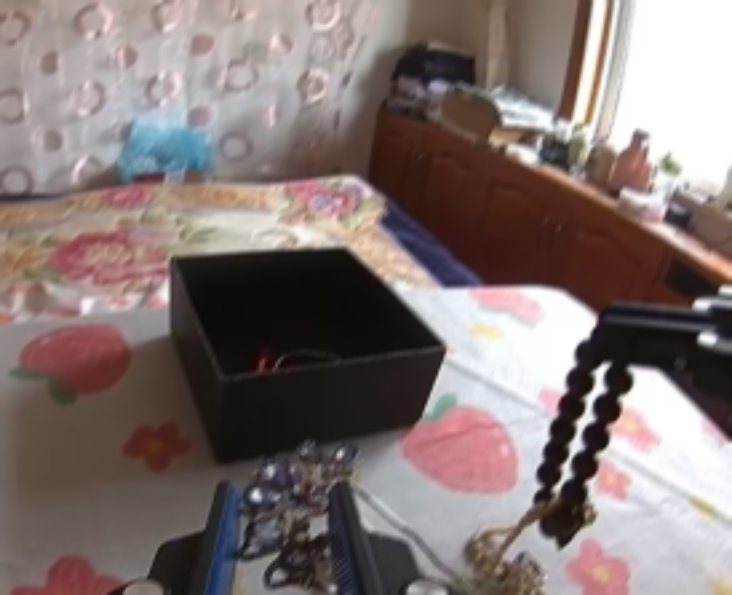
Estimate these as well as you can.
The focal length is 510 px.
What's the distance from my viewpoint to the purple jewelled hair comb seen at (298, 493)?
Approximately 0.13 m.
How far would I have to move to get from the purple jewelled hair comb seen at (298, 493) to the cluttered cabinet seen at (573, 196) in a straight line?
I'd say 1.54 m.
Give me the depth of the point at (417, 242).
Around 1.34 m.
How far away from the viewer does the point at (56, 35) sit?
About 1.47 m from the camera.
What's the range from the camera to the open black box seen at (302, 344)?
Roughly 0.33 m from the viewpoint.
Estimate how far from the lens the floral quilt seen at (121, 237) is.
Roughly 1.08 m.
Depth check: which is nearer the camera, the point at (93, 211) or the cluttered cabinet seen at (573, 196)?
Pretty sure it's the point at (93, 211).
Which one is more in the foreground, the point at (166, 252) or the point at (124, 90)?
Closer: the point at (166, 252)
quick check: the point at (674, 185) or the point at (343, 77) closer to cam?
The closer one is the point at (674, 185).
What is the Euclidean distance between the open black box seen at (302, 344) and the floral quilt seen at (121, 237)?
That's roughly 0.94 m.
